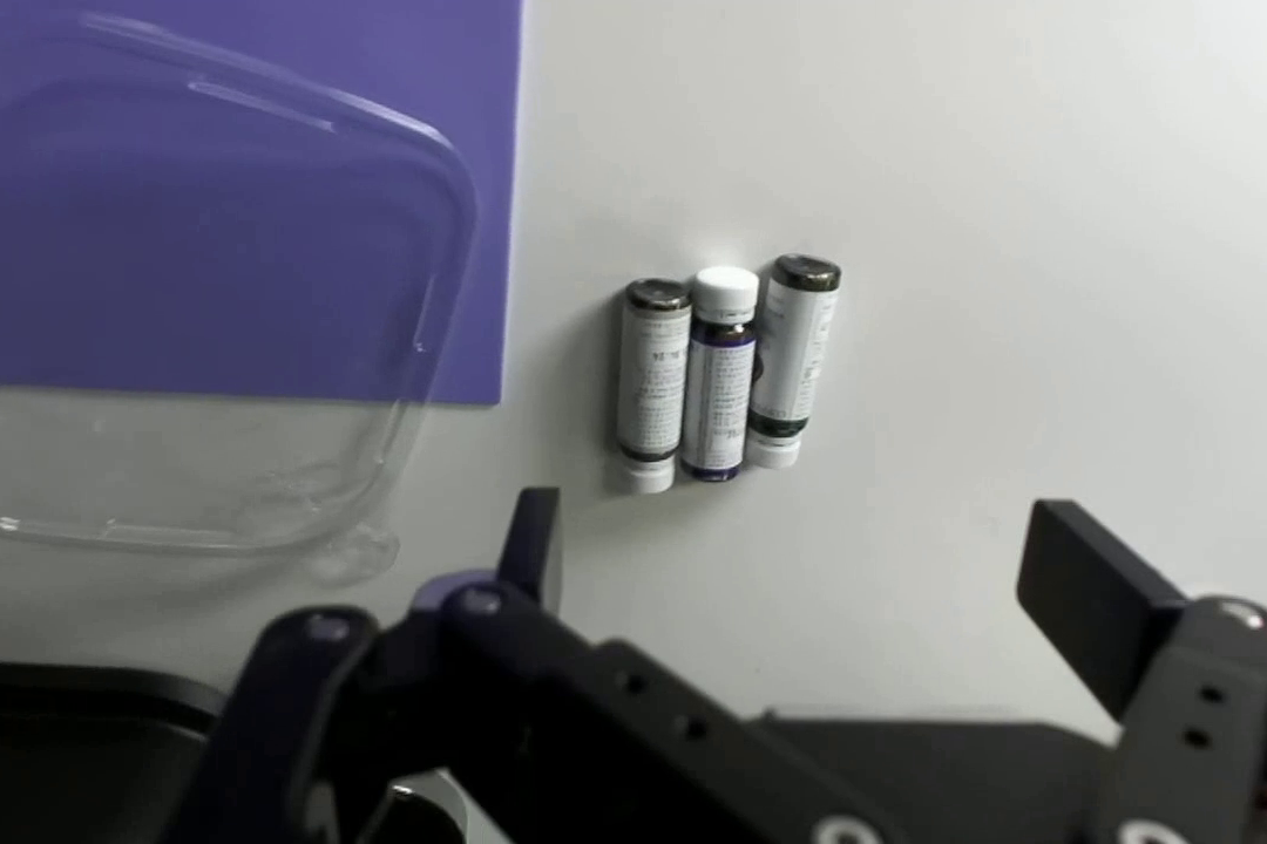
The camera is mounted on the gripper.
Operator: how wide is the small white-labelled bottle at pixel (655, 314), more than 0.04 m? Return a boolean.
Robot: false
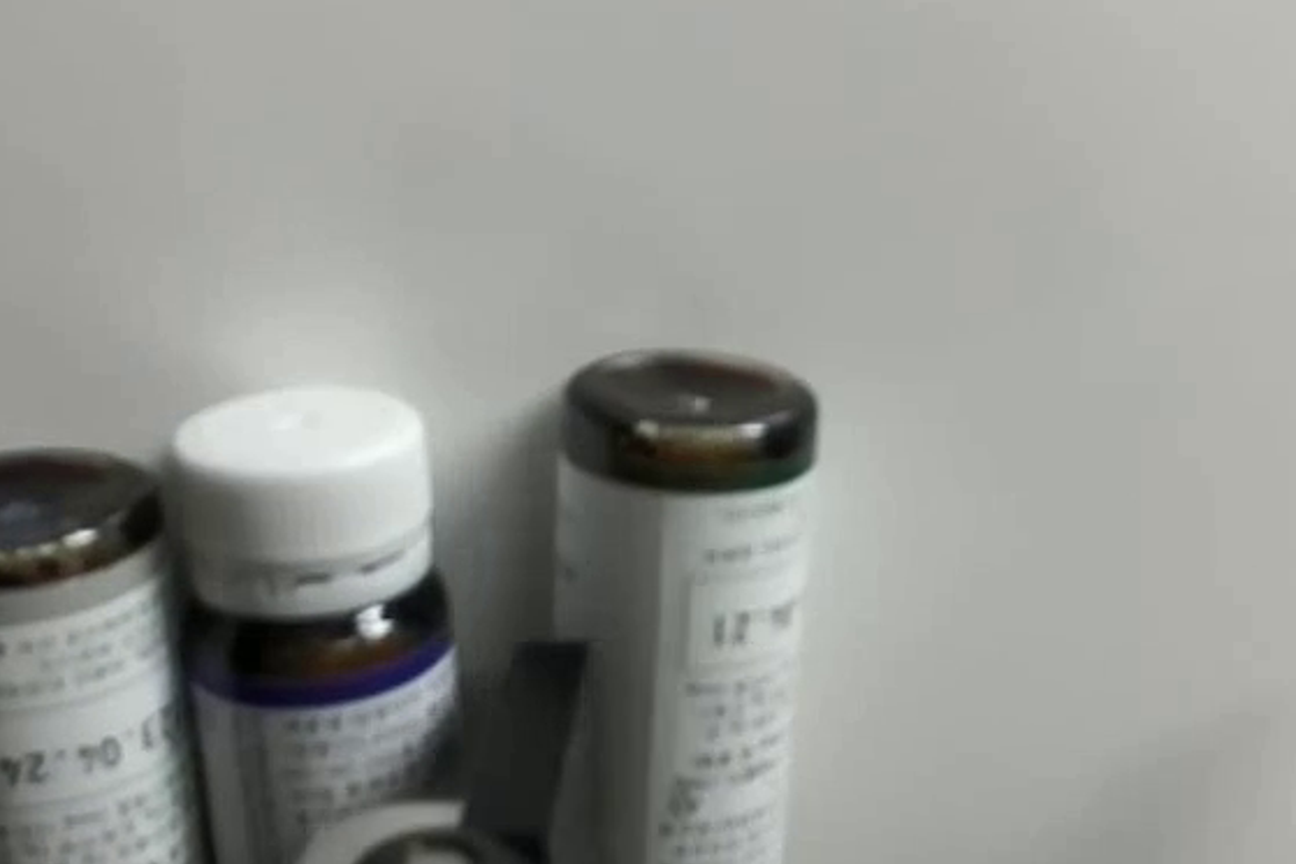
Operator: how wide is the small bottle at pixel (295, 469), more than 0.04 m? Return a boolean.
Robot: false
